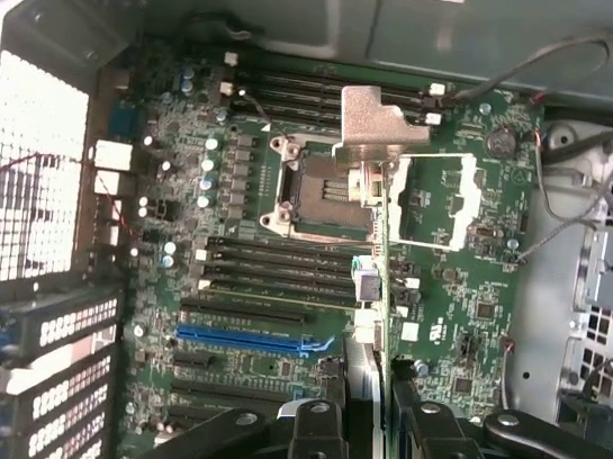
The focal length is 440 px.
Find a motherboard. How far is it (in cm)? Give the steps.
Location: (278, 253)
Edges: (130, 251), (522, 243)
Size in pixels = √((522 − 130)² + (251 − 243)²) = 392 px
True size ≈ 28.2 cm
Distance from the camera = focal length × true size / size in pixels = 440 × 28.2 / 392 = 31.7 cm
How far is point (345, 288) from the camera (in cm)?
32.2
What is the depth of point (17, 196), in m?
0.225
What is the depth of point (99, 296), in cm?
28.6
